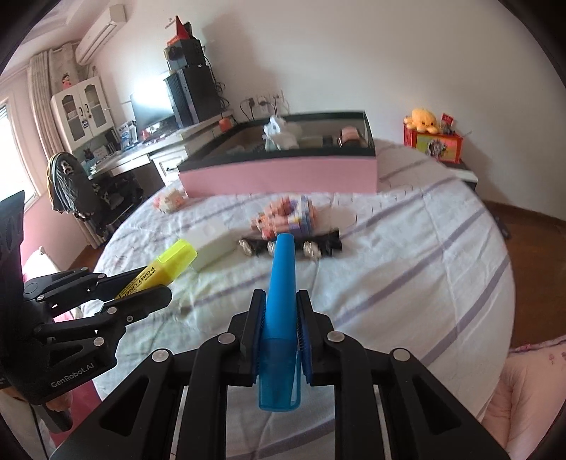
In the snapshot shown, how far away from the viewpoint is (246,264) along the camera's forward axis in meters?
0.190

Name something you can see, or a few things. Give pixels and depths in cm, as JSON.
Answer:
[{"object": "blue highlighter", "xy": [281, 283], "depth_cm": 10.7}, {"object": "yellow plush toy", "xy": [425, 120], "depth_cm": 78.9}]

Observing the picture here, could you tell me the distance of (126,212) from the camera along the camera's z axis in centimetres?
158.2

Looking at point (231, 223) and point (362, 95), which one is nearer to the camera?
point (231, 223)

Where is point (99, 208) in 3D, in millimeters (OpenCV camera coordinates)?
(-1412, -268, 1276)

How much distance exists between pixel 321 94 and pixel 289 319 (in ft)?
4.391

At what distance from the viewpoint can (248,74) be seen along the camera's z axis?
106.6 centimetres

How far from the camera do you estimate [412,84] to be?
0.807 meters

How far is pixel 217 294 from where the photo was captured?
0.170 meters

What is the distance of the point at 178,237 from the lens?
243 millimetres

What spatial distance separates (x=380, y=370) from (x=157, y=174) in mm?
2317

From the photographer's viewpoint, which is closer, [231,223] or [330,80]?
[231,223]

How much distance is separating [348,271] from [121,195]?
1966 mm

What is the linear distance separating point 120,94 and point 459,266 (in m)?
2.521

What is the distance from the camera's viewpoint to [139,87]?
4.094 feet

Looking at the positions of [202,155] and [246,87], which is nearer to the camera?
[202,155]

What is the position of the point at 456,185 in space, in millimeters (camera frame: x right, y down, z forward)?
(236, -76, 211)

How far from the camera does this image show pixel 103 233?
5.011 ft
